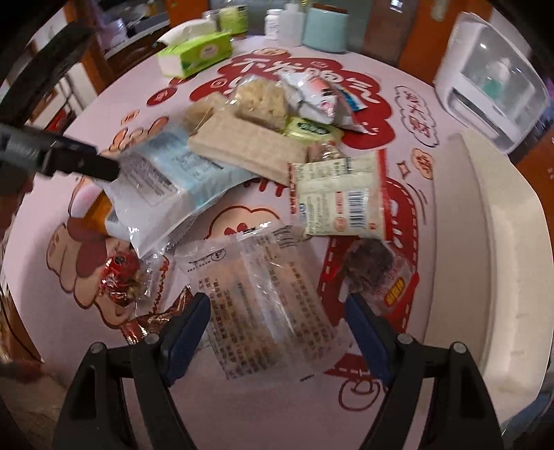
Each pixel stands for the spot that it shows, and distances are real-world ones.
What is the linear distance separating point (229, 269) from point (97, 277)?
16.2 centimetres

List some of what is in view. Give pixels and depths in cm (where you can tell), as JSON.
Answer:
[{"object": "barcode", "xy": [357, 209], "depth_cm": 14.6}, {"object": "white bin", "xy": [499, 242]}, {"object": "white appliance", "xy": [492, 86]}, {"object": "teal canister", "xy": [325, 28]}, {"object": "wafer pack", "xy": [249, 145], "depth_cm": 18.1}]

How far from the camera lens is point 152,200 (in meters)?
0.136

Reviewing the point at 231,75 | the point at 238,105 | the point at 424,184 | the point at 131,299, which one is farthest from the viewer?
the point at 231,75

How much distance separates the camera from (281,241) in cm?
14.2

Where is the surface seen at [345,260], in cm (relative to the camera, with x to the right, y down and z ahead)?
(5.1, 1.7, 15.4)

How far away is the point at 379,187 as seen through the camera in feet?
0.462

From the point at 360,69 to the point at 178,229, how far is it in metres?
0.486

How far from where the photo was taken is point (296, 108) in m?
0.204

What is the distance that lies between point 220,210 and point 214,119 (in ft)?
0.314

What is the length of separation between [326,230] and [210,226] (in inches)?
3.99

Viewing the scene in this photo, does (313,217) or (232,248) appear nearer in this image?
(232,248)

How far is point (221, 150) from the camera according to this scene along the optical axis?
172 millimetres

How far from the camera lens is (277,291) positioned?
124mm

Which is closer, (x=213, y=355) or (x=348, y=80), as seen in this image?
(x=213, y=355)

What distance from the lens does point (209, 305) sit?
0.112 metres

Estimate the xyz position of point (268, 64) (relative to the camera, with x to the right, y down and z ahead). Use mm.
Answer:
(-18, -337, 309)

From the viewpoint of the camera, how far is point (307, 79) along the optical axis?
0.585ft
